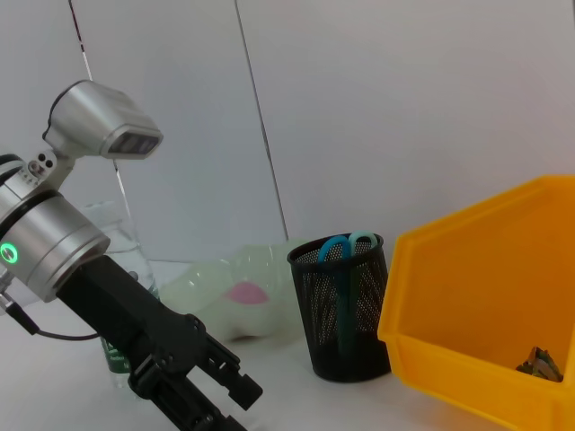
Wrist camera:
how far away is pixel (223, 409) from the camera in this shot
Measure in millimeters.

446 millimeters

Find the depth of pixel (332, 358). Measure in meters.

0.445 meters

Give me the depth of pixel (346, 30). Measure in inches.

24.2 inches

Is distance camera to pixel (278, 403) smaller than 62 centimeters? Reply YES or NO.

YES

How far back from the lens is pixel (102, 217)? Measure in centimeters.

47.0 centimeters

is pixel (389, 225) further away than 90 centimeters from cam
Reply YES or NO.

NO

